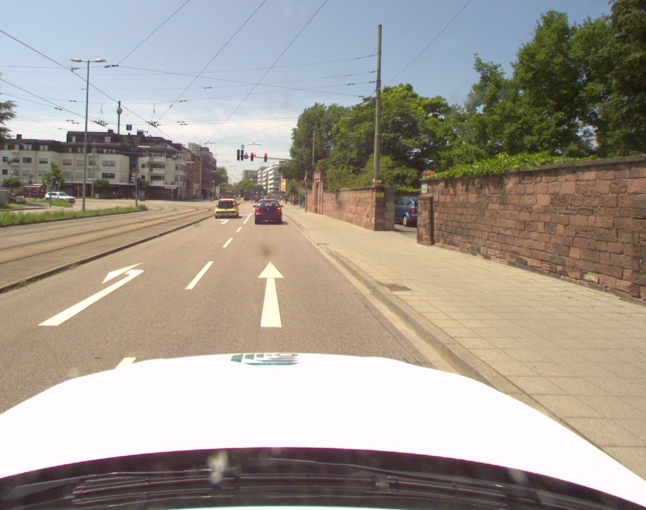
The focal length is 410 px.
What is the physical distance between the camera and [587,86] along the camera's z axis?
3082 cm

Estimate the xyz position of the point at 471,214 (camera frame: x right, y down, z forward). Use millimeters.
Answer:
(3561, -1051, 10856)

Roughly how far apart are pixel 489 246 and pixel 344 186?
53.4 ft

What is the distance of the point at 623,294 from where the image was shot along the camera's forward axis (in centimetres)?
667

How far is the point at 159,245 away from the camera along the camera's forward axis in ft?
41.9

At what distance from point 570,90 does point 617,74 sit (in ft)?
72.3

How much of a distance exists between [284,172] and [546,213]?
48.9 m

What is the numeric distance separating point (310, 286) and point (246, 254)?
13.7 feet

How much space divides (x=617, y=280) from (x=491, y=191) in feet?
11.9

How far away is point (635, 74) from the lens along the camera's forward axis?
1287cm

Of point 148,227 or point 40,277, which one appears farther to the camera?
point 148,227

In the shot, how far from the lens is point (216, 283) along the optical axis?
24.1 feet

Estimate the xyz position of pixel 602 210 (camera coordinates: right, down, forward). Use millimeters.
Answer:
(4113, -712, 6911)

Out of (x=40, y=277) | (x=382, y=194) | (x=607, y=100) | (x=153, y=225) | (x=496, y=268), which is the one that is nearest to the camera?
(x=40, y=277)

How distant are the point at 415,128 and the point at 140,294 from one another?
38550 mm

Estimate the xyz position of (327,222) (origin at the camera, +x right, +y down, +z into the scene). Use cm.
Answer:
(11, -180, 2292)

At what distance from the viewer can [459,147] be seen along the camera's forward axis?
38.8 metres

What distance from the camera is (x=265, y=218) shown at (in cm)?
2331

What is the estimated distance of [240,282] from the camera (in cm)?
741

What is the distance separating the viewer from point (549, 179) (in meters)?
8.01

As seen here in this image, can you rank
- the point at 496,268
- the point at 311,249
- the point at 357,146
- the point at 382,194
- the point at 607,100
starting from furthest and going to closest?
1. the point at 357,146
2. the point at 382,194
3. the point at 607,100
4. the point at 311,249
5. the point at 496,268

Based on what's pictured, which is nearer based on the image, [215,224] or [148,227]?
[148,227]

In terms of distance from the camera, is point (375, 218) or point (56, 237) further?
point (375, 218)
